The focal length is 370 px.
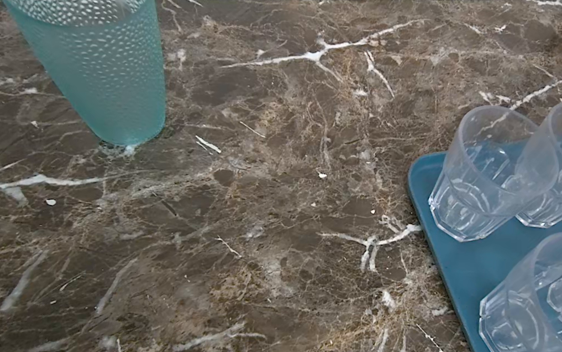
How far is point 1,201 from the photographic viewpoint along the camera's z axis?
1.044 feet

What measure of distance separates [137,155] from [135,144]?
0.038ft

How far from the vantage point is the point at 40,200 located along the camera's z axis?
0.32 metres

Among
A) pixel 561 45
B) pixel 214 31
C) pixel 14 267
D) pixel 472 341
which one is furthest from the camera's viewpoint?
pixel 561 45

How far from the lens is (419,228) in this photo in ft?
1.07

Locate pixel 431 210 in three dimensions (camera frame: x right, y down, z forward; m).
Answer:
(0.143, 0.031, 0.331)

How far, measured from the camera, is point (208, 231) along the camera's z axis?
0.31 meters

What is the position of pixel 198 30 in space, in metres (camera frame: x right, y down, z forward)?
(-0.080, -0.140, 0.435)

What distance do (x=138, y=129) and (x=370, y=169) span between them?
0.658ft

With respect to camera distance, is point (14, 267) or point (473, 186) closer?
point (473, 186)

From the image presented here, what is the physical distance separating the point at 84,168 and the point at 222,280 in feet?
0.46

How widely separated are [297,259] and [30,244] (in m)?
0.18

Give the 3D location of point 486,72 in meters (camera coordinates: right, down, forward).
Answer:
(0.270, -0.129, 0.456)

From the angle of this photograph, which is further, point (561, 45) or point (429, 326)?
point (561, 45)

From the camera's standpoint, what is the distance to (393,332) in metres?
0.28

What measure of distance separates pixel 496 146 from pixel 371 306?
17.3 centimetres

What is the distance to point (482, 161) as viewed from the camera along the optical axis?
1.045 ft

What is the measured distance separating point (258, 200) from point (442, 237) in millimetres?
168

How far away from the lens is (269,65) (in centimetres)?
41.9

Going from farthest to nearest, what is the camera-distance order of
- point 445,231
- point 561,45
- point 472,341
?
point 561,45 > point 445,231 > point 472,341

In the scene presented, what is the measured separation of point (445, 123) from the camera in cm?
39.9

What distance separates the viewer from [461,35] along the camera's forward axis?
0.49 metres
